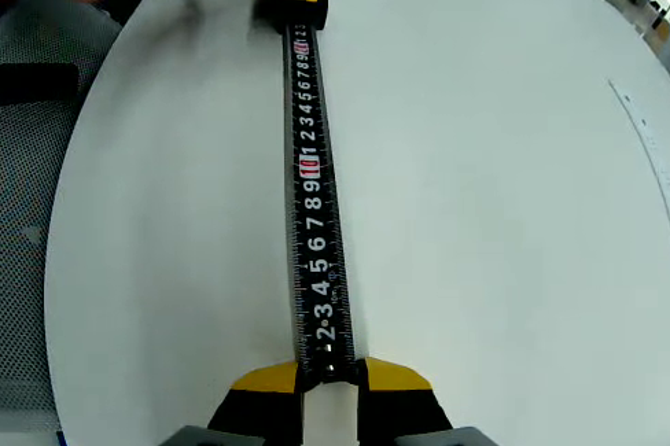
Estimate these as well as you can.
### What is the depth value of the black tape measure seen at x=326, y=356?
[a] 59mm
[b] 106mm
[b] 106mm

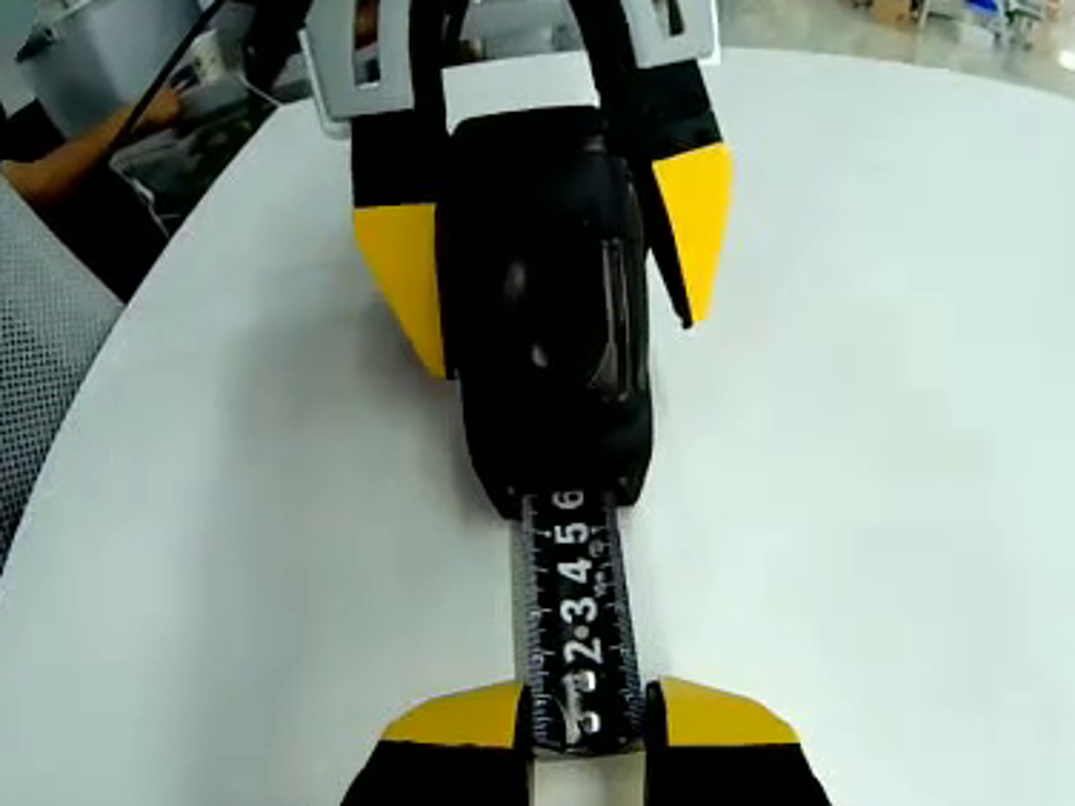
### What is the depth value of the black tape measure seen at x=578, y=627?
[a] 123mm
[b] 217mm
[a] 123mm

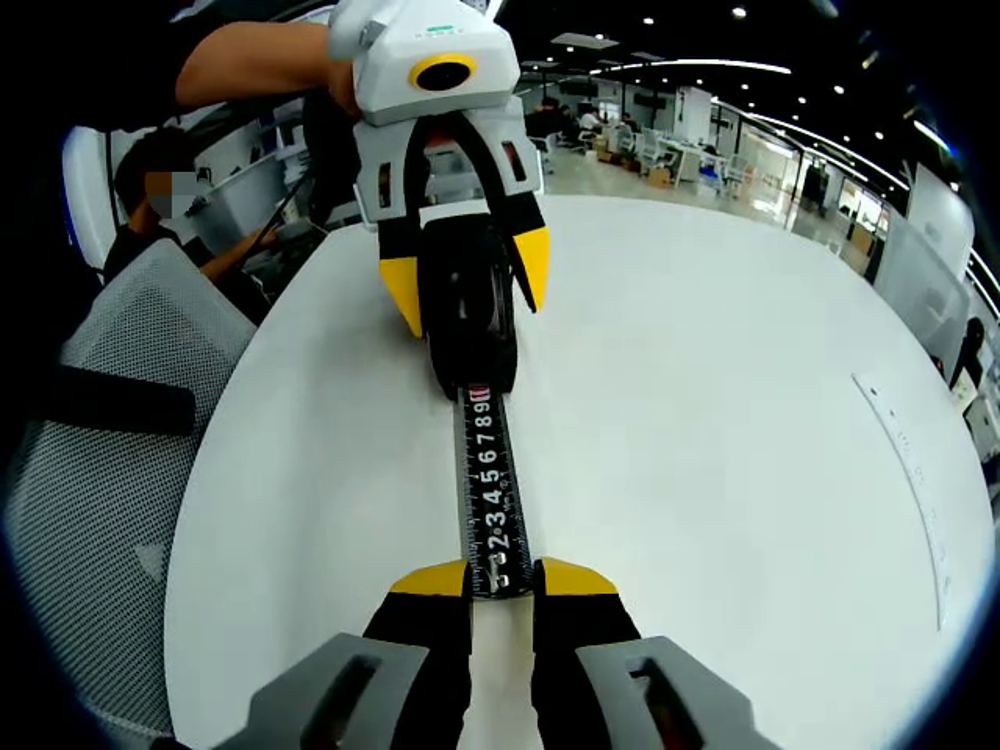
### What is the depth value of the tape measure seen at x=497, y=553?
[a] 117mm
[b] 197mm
[a] 117mm

